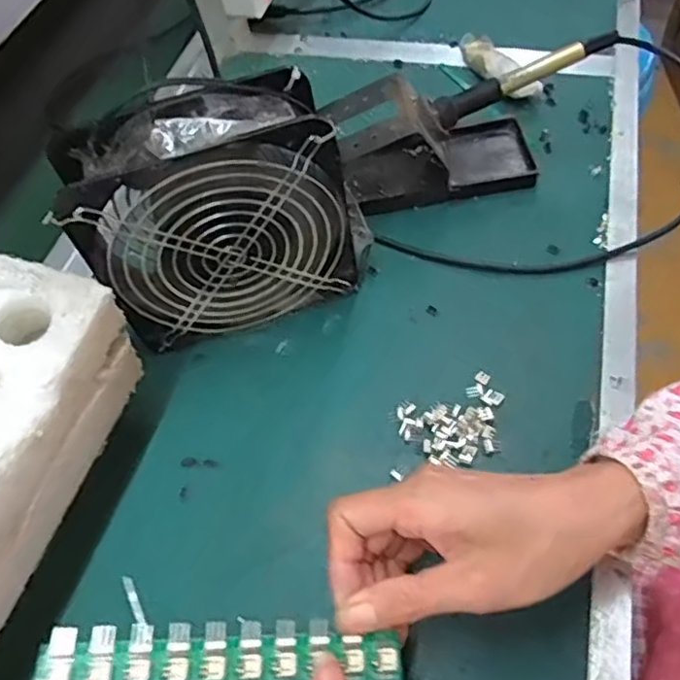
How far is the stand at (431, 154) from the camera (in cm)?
47.4
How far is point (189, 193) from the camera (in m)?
0.358
